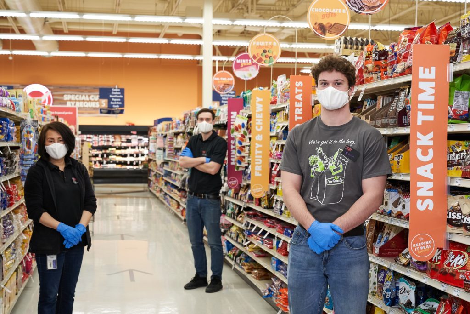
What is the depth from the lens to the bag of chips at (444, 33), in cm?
255.7
